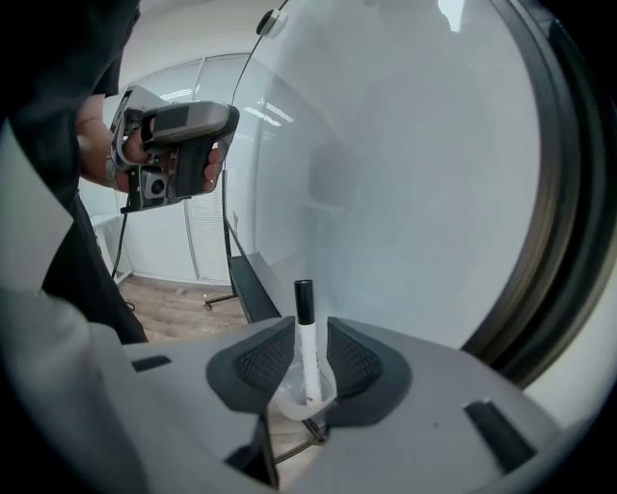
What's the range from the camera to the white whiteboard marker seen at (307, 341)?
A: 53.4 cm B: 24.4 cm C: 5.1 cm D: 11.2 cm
D: 11.2 cm
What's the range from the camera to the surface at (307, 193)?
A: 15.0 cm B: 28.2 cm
A: 15.0 cm
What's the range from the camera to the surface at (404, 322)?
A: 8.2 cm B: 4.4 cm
A: 8.2 cm
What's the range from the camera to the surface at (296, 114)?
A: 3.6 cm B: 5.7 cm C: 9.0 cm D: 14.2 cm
D: 14.2 cm
